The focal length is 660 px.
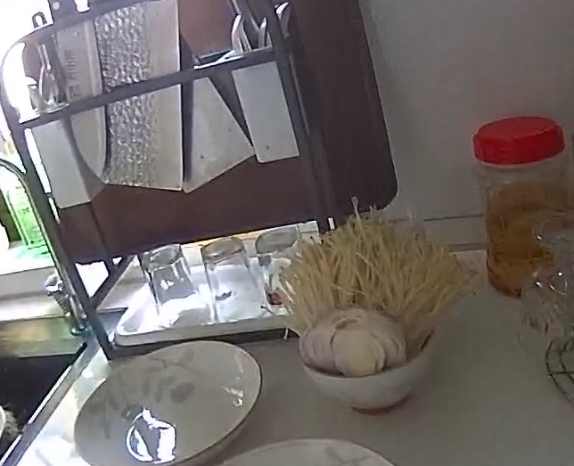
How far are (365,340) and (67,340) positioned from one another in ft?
1.596

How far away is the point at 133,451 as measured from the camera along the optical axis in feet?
1.915

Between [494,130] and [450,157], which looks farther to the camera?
[450,157]

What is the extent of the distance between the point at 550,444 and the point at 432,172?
1.182ft

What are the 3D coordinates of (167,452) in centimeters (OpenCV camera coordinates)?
(-11.2, 19.7, 57.1)

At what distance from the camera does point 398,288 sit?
0.550 m

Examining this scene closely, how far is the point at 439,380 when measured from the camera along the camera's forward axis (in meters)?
0.575

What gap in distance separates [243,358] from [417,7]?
0.405 meters

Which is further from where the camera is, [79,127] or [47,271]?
[47,271]

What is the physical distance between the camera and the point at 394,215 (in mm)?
765

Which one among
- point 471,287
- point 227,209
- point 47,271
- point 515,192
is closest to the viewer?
point 471,287

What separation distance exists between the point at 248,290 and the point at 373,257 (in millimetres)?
226

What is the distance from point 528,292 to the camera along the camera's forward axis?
0.511 meters

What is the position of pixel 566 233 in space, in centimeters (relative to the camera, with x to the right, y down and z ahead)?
(21.7, -0.3, 48.3)

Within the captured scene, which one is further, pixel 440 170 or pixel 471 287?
pixel 440 170

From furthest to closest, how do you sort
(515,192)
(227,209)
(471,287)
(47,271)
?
1. (47,271)
2. (227,209)
3. (515,192)
4. (471,287)

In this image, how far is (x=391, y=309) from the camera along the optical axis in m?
0.544

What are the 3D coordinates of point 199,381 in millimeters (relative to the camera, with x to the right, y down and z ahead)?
(-90, 148, 648)

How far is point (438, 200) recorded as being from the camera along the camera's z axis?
752 millimetres

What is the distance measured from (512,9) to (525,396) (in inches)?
15.63

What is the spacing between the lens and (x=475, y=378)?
566 mm

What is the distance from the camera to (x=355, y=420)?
0.555 metres

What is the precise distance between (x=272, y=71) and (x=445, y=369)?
0.314m
